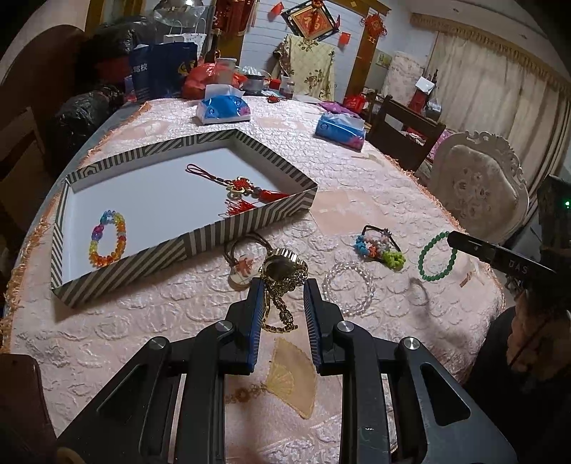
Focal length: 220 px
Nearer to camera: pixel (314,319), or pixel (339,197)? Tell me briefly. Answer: Closer: pixel (314,319)
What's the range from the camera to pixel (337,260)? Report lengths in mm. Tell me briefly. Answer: The depth is 249 mm.
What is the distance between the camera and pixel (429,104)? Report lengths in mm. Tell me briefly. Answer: Looks like 2441 mm.
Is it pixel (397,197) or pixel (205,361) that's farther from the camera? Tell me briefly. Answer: It's pixel (397,197).
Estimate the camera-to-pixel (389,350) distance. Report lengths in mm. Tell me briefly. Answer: It's roughly 68 mm from the lens.
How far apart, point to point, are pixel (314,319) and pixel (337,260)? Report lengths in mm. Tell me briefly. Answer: Around 170 mm, point to point.
